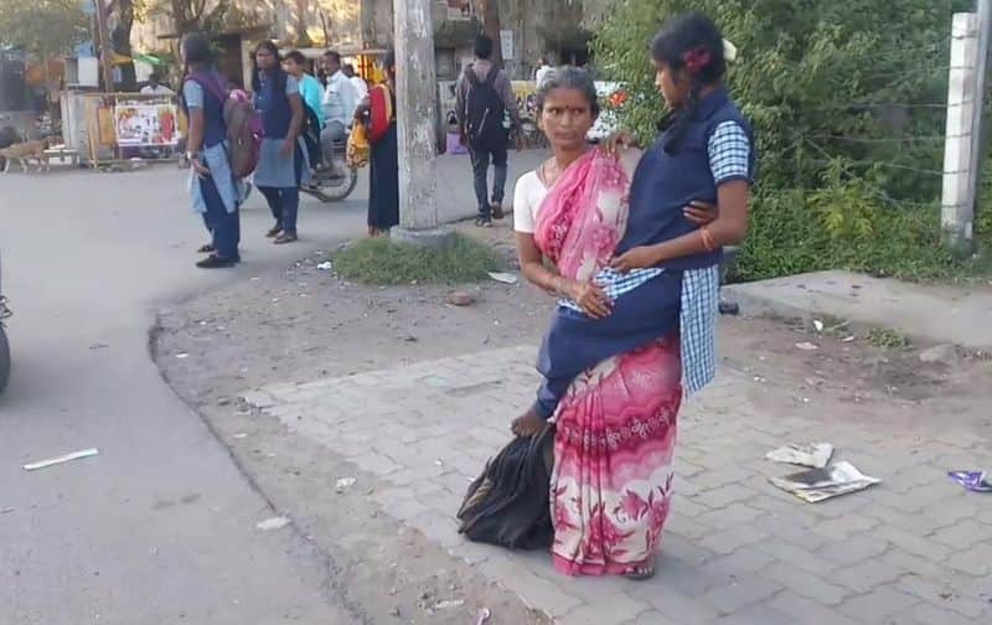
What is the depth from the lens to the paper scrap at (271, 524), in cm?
401.6
